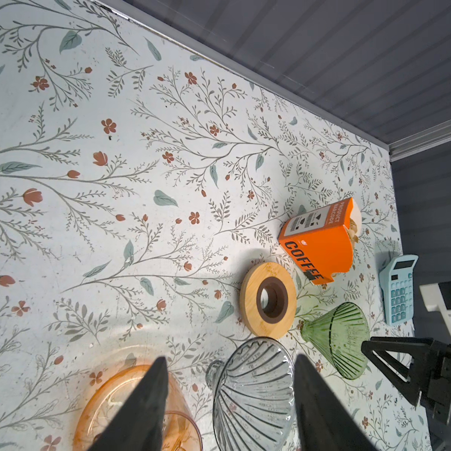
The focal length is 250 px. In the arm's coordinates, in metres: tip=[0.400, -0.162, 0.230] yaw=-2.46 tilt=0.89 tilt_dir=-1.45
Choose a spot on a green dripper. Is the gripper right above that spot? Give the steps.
Green dripper: at (346, 327)
Spot straight below the gripper: (114, 323)
Offset right in the picture ≈ 0.320 m
Offset up in the picture ≈ -0.019 m
Picture right, in the arm's axes = (cos(yaw), sin(yaw)) = (cos(-2.46), sin(-2.46)) = (-0.777, -0.630)
Picture up, in the arm's axes = (-sin(yaw), cos(yaw)) = (0.630, -0.777)
Move = offset right × picture right + offset up × picture up = 0.320 × (-0.777, -0.630) + (-0.019) × (0.630, -0.777) = (-0.261, -0.187) m
Goal = tip + move = (0.400, -0.162) + (-0.261, -0.187) = (0.139, -0.349) m
Length of the move = √((-0.261)² + (-0.187)²) = 0.321 m
Lined up (within 0.02 m)? 0.321 ≥ 0.02, so no
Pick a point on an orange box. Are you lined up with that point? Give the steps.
Orange box: at (318, 235)
Spot straight below the gripper: (114, 323)
Offset right in the picture ≈ 0.244 m
Offset up in the picture ≈ 0.103 m
Picture right, in the arm's axes = (cos(yaw), sin(yaw)) = (cos(-2.46), sin(-2.46)) = (-0.777, -0.630)
Picture up, in the arm's axes = (-sin(yaw), cos(yaw)) = (0.630, -0.777)
Move = offset right × picture right + offset up × picture up = 0.244 × (-0.777, -0.630) + 0.103 × (0.630, -0.777) = (-0.125, -0.234) m
Goal = tip + move = (0.400, -0.162) + (-0.125, -0.234) = (0.275, -0.396) m
Length of the move = √((-0.125)² + (-0.234)²) = 0.265 m
Lined up (within 0.02 m)? 0.265 ≥ 0.02, so no
